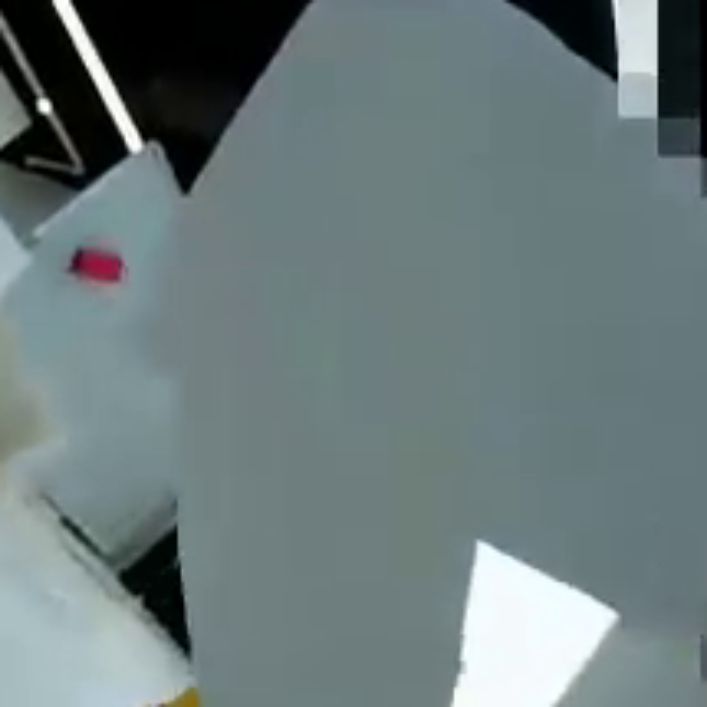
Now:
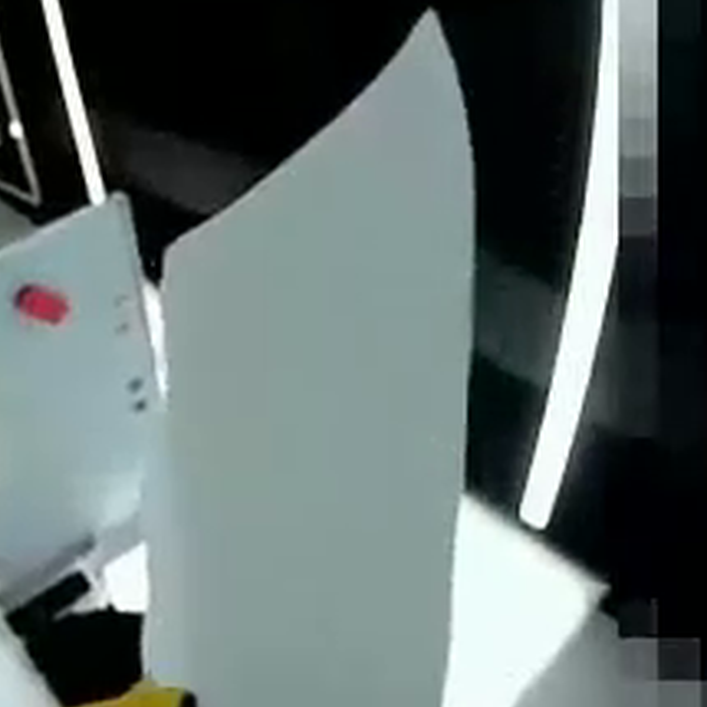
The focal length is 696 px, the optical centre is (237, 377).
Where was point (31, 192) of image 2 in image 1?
[72, 162]
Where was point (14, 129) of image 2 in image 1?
[43, 106]
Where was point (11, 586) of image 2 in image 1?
[120, 547]
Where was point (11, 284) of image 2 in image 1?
[63, 253]
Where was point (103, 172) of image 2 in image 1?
[138, 126]
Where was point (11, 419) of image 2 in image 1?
[90, 383]
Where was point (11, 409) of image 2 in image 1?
[88, 374]
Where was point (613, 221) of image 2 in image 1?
[650, 82]
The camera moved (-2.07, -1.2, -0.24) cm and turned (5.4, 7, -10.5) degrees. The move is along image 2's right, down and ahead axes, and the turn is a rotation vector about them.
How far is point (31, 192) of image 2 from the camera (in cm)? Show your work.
Same point in image 1: (72, 162)
Lens distortion: too large to triangulate
Estimated depth: about 568.6 cm
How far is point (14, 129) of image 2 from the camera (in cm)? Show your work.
Same point in image 1: (43, 106)
Lens distortion: too large to triangulate
Estimated depth: about 533.5 cm
